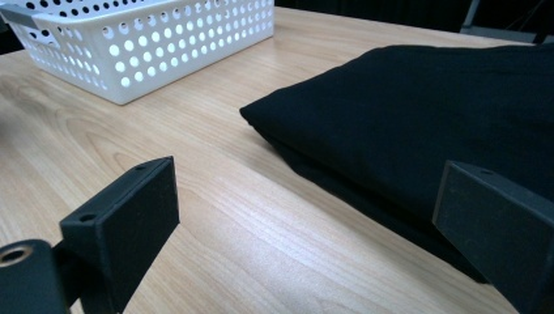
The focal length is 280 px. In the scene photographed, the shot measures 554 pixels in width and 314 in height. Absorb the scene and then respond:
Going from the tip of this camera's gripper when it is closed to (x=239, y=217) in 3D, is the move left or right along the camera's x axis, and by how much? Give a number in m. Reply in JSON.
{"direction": "left", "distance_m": 0.031}

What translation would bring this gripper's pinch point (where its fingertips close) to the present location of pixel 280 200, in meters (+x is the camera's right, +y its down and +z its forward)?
(-0.006, 0.019, 0.068)

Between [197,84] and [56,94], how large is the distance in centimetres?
15.4

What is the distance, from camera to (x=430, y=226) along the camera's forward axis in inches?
5.95

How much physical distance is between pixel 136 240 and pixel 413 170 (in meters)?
0.131

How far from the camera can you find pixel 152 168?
0.083 m

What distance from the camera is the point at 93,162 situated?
216mm

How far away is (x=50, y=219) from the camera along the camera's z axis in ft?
0.573

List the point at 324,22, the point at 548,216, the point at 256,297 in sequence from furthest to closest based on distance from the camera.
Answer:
the point at 324,22 > the point at 256,297 > the point at 548,216

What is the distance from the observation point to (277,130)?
0.622ft

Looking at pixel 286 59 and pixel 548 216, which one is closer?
pixel 548 216

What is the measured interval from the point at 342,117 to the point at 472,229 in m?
0.115

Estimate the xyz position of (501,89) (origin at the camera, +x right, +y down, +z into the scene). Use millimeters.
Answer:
(159, -48, 199)

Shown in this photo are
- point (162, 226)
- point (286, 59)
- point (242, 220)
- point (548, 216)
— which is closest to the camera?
point (548, 216)

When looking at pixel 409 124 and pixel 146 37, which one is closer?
pixel 409 124

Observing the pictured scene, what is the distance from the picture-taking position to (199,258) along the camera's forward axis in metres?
0.151

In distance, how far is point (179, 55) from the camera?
0.312 m

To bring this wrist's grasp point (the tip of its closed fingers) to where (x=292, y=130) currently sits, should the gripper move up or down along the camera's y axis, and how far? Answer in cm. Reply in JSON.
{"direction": "up", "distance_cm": 2.6}

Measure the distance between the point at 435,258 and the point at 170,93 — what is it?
10.88 inches

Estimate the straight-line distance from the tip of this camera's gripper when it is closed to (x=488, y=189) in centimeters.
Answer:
6.0

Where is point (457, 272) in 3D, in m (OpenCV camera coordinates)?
(0.090, 0.057, 0.140)

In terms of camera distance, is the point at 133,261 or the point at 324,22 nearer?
the point at 133,261

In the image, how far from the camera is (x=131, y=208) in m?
0.069

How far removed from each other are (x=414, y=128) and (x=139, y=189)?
0.529 feet

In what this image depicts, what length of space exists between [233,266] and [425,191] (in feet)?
0.338

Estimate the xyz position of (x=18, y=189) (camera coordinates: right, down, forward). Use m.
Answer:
(-0.179, 0.022, 0.197)

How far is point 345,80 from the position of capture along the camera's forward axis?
0.755ft
